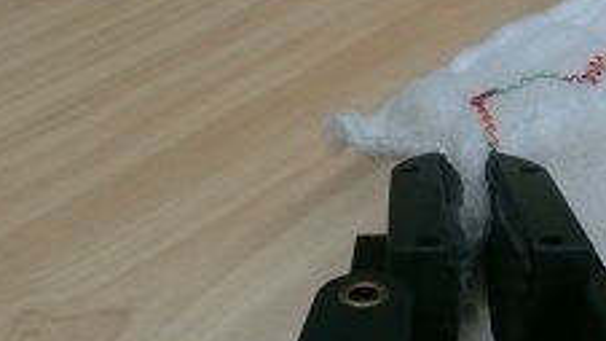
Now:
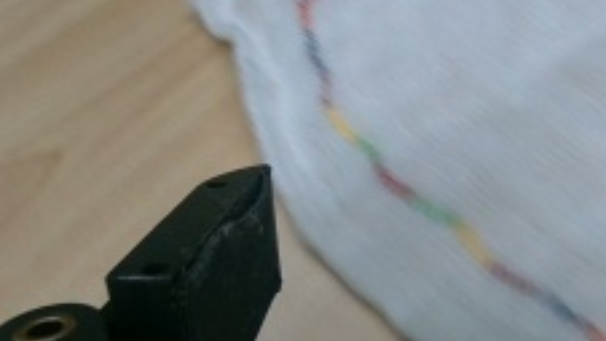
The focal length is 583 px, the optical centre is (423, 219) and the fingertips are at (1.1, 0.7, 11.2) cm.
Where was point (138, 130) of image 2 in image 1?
[218, 290]
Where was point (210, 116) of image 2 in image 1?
[301, 283]
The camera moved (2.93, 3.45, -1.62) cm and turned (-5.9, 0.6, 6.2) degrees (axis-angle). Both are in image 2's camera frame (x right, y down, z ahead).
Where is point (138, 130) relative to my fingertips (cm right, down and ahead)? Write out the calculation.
Same point in image 1: (218, 290)
Lens distortion: small
Corrected for the turn = (218, 290) rotated by (5.9, -0.6, -6.2) degrees = (219, 252)
Shift in y = 252 - 130 = 122 px
Pixels from centre = 252 - 219 = 33 px
Depth = (focal length * move down - pixels from centre * move ahead) / shift = (583 * 3.45 - 33 * (-1.62)) / 122 = (2011.35 - (-53.46)) / 122 = 2064.81 / 122 = 16.9 cm
Right of the camera = (x - centre x) * depth / focal length = (138 - 423) * 16.9 / 583 = -8.3 cm
Down from the camera = (y - centre y) * depth / focal length = (130 - 219) * 16.9 / 583 = -2.6 cm
From the fingertips = (right, down, depth) - fingertips = (-8.3, -2.6, 16.9) - (1.1, 0.7, 11.2) = (-9.4, -3.3, 5.7) cm
If I closed now, would that point be between the fingertips? no
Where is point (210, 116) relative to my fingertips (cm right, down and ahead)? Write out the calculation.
Same point in image 1: (301, 283)
Lens distortion: small
Corrected for the turn = (301, 283) rotated by (5.9, -0.6, -6.2) degrees = (300, 236)
Shift in y = 236 - 116 = 120 px
Pixels from centre = 236 - 219 = 17 px
Depth = (focal length * move down - pixels from centre * move ahead) / shift = (583 * 3.45 - 17 * (-1.62)) / 120 = (2011.35 - (-27.54)) / 120 = 2038.89 / 120 = 17.0 cm
Right of the camera = (x - centre x) * depth / focal length = (210 - 423) * 17.0 / 583 = -6.2 cm
Down from the camera = (y - centre y) * depth / focal length = (116 - 219) * 17.0 / 583 = -3.0 cm
From the fingertips = (right, down, depth) - fingertips = (-6.2, -3.0, 17.0) - (1.1, 0.7, 11.2) = (-7.3, -3.7, 5.8) cm
If I closed now, would that point be between the fingertips? no
